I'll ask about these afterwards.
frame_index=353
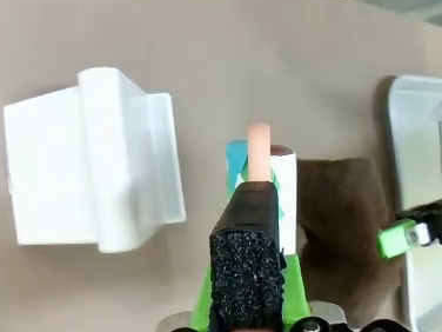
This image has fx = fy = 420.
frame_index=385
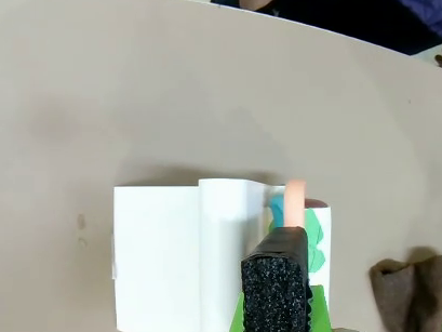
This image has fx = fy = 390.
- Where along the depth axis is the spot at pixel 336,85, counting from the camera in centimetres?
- ~32.5cm
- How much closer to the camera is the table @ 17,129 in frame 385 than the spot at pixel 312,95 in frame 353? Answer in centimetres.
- 21.2cm
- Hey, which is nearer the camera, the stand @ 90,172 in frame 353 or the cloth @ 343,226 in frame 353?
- The stand
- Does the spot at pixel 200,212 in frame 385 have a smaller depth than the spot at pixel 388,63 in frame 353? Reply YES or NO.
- YES
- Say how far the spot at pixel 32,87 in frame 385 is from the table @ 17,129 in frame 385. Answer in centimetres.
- ~3.1cm
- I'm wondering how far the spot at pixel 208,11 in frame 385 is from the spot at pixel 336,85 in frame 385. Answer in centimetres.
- ~12.6cm
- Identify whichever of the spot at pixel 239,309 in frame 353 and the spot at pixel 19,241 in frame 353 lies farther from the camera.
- The spot at pixel 19,241 in frame 353
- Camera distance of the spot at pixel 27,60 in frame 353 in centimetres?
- ~30.5cm
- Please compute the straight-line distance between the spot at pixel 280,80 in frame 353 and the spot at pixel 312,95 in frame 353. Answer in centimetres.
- ~4.7cm
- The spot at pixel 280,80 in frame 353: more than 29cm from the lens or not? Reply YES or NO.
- YES
